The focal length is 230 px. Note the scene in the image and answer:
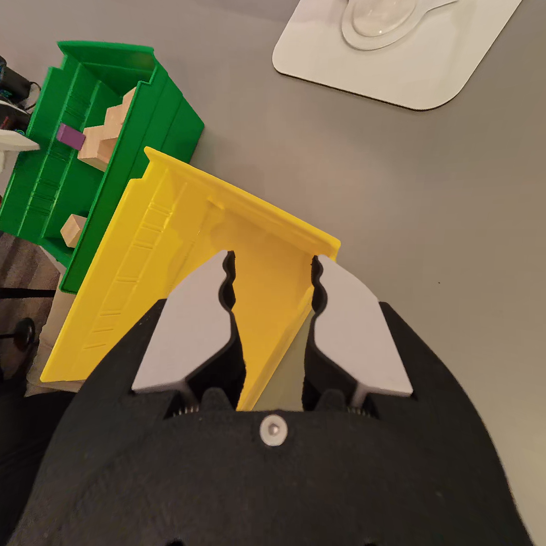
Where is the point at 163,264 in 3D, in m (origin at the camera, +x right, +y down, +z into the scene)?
(-0.142, -0.011, 0.296)

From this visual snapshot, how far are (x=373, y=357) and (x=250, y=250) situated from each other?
227mm

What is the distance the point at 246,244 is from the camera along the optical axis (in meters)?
0.285

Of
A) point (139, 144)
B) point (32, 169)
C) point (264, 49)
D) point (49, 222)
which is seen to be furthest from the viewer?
point (49, 222)

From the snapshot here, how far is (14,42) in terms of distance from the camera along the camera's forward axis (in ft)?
2.119

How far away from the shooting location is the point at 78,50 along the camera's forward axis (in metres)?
0.306

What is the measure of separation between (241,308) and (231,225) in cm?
10.7

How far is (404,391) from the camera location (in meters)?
0.061

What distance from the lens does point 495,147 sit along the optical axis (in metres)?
0.201

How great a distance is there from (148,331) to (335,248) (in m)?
0.113

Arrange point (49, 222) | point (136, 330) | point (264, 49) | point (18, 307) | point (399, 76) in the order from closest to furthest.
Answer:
point (136, 330) < point (399, 76) < point (264, 49) < point (49, 222) < point (18, 307)

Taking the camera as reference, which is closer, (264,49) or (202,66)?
(264,49)

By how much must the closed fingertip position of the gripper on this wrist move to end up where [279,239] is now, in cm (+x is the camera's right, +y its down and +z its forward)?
(0.7, -2.9, 12.5)

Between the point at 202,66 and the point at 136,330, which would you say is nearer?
the point at 136,330

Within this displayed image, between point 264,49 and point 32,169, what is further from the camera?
point 32,169

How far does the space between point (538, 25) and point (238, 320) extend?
392mm

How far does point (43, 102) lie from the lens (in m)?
0.329

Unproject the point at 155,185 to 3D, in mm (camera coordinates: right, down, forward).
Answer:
(-124, -92, 242)

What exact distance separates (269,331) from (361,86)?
0.289 metres

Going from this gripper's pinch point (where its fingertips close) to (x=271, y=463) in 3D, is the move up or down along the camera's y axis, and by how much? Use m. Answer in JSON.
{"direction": "down", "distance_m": 0.047}

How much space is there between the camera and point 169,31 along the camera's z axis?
387 millimetres

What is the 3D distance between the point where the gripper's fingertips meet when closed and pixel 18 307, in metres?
2.670

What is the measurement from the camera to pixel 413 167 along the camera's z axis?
0.225 m

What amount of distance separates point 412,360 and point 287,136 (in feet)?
0.948

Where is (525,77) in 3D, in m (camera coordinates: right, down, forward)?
(0.218, -0.169, 0.198)

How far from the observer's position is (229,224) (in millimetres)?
298

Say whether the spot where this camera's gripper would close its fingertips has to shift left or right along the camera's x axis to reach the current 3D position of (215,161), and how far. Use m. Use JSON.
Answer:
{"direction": "left", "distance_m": 0.082}
